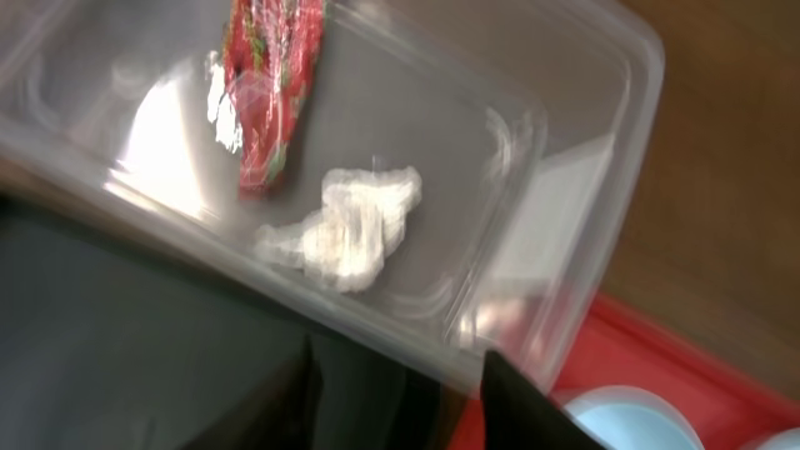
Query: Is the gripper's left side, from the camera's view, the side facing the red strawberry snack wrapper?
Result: yes
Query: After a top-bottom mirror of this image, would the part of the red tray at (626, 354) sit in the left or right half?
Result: right
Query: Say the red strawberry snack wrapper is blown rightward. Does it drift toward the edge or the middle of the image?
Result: the middle
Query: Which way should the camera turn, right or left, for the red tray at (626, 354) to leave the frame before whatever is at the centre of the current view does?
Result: left
